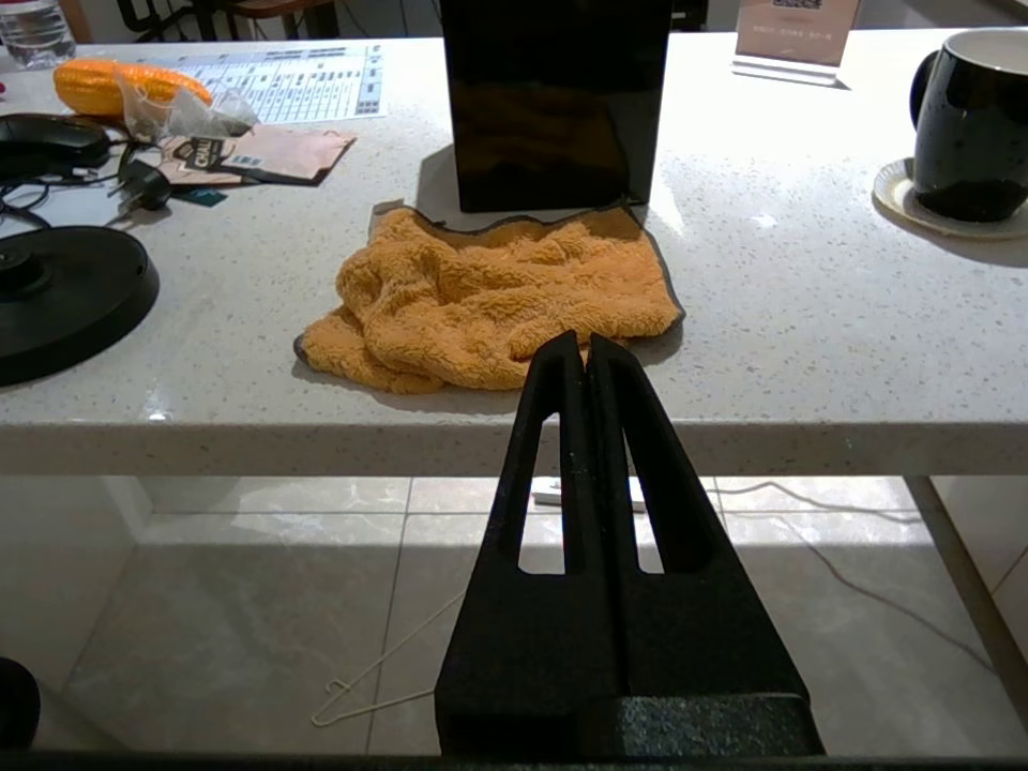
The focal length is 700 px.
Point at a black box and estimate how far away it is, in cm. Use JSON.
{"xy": [554, 103], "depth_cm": 43.8}
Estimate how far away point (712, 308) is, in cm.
40.0
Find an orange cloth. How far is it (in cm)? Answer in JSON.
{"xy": [490, 305], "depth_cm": 35.7}
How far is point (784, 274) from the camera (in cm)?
42.4
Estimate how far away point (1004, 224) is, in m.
0.46
